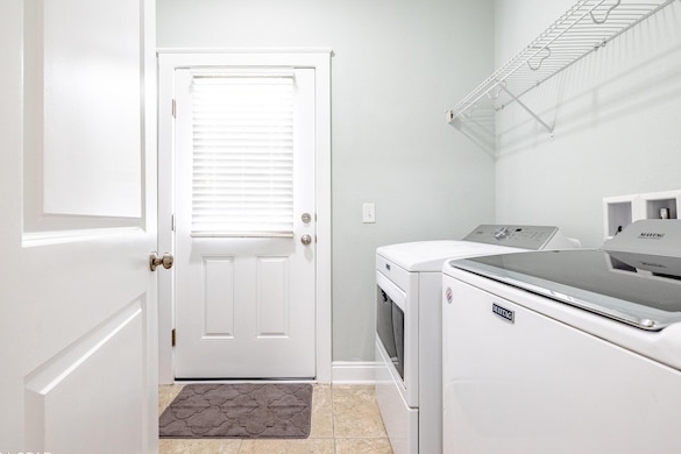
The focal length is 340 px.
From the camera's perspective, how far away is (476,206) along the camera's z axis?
83.1 inches

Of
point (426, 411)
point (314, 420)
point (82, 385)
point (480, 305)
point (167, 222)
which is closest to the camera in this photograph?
point (82, 385)

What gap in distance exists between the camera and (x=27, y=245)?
1.47ft

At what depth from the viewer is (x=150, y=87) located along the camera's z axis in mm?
963

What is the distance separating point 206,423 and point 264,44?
7.08ft

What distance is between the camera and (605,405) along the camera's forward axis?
1.43 feet

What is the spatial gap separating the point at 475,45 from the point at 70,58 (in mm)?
2182

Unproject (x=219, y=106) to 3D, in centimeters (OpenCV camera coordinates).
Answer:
(-75, -75, 211)

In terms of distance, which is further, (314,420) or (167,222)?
(167,222)

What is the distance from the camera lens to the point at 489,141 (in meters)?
2.12

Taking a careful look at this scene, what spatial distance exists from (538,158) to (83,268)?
70.8 inches

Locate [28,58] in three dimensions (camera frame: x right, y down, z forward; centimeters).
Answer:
(-43, -23, 47)

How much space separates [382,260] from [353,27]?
148cm

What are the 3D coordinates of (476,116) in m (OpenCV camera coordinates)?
(0.85, -0.68, 2.10)

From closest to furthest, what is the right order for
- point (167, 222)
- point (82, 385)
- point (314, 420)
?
point (82, 385)
point (314, 420)
point (167, 222)

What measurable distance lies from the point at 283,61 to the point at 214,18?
500 millimetres

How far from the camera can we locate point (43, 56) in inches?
19.4

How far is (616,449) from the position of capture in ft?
1.38

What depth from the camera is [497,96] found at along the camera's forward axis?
191 centimetres

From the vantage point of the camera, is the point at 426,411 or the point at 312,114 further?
the point at 312,114

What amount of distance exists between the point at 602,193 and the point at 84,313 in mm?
1568

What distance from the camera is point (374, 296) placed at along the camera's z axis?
6.94ft

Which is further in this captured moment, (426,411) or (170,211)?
(170,211)
